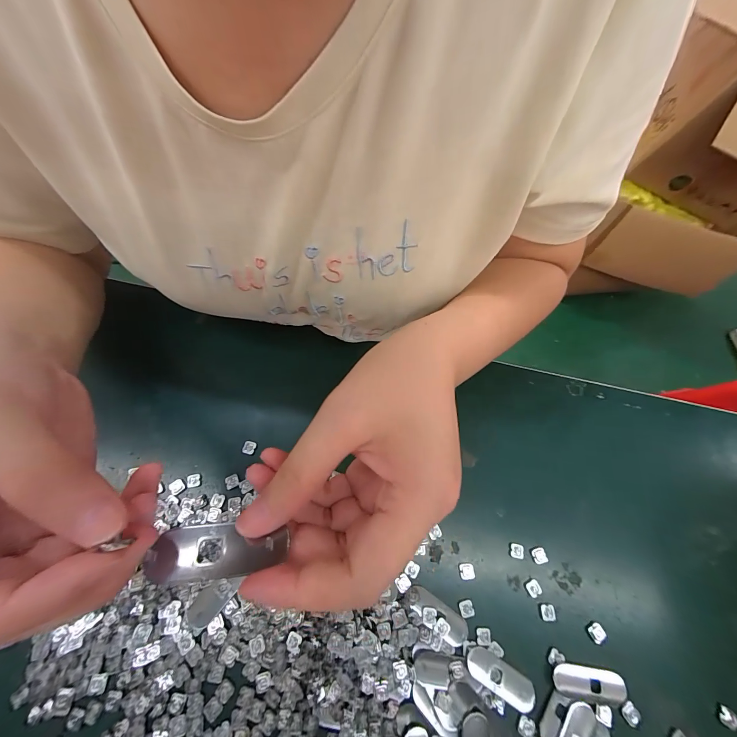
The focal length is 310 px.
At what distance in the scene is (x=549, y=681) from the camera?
218 millimetres

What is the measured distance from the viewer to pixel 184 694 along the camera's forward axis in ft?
0.675

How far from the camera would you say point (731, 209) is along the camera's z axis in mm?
814

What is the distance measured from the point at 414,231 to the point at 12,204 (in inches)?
10.47

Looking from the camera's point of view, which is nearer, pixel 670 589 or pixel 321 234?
pixel 321 234

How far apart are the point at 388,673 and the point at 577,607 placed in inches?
5.89

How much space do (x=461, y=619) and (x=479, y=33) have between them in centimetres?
34.4

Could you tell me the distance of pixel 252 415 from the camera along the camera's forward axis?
29.4 cm

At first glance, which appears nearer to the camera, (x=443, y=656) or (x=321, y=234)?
(x=321, y=234)

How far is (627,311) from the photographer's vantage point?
131.6 centimetres

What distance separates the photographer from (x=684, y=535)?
0.879 feet

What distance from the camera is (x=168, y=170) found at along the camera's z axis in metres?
0.172

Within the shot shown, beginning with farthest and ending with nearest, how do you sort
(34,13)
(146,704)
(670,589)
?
(670,589)
(146,704)
(34,13)

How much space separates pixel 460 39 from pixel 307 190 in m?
0.095

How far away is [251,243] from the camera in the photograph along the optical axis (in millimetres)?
199

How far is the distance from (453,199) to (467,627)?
0.291m

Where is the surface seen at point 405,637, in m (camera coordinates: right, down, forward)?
(0.027, 0.192, 0.223)

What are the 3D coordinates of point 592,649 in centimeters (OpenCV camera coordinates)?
(16.2, 20.3, 22.7)

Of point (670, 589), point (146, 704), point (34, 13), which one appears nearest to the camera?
point (34, 13)

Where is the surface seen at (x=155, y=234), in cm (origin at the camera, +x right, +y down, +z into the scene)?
(-12.9, -8.2, 19.1)

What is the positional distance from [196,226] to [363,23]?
13.3 cm

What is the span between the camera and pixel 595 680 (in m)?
0.216

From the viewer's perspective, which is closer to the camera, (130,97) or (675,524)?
(130,97)
